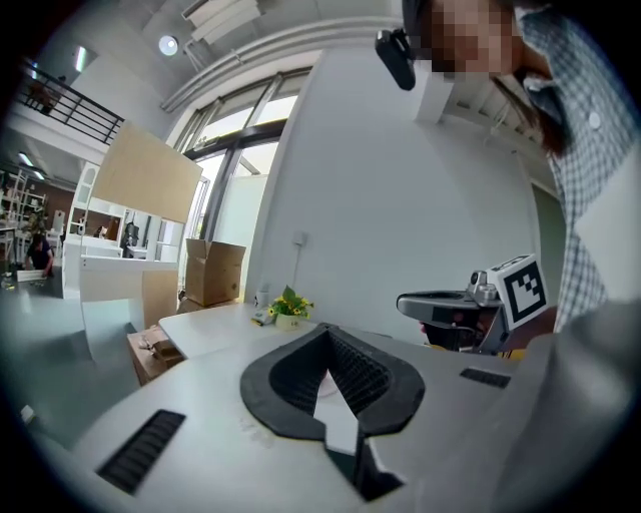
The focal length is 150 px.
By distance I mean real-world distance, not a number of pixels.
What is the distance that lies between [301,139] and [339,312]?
136.4cm

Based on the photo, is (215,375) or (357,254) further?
(357,254)

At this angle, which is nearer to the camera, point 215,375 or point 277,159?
point 215,375

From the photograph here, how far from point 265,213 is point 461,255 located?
4.516ft

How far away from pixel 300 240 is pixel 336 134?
90.1 centimetres

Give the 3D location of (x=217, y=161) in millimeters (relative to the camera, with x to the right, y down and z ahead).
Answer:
(-1632, -1470, 1858)

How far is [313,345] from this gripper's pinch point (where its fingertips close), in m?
0.026

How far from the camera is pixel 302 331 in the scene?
698mm

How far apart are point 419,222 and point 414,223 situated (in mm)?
35

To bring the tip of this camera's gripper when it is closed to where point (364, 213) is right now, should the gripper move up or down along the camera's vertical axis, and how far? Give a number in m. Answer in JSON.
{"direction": "up", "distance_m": 0.319}

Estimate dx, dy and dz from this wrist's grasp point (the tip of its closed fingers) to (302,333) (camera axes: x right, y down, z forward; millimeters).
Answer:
(-101, 324, 572)

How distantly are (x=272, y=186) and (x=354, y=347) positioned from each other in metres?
1.217

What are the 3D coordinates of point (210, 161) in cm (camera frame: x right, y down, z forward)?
(-184.7, -155.9, 192.6)

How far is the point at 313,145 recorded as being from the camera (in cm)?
104.2

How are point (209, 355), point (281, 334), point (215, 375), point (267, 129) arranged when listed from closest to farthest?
point (215, 375), point (209, 355), point (281, 334), point (267, 129)

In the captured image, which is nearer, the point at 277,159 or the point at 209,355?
the point at 209,355

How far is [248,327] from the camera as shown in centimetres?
63.6

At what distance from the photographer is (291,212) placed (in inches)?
40.73

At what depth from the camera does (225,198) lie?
1.627m

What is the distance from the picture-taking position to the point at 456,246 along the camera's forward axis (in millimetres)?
776

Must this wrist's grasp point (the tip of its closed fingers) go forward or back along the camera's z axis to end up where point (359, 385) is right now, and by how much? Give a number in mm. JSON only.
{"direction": "back", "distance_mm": 41}

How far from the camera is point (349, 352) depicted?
80 millimetres

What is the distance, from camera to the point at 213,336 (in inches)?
19.09

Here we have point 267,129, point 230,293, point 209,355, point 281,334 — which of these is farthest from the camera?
point 267,129

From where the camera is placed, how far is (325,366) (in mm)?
95

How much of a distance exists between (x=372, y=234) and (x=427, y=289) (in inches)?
18.96

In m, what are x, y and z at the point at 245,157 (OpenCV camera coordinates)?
(-1.082, -1.389, 1.787)
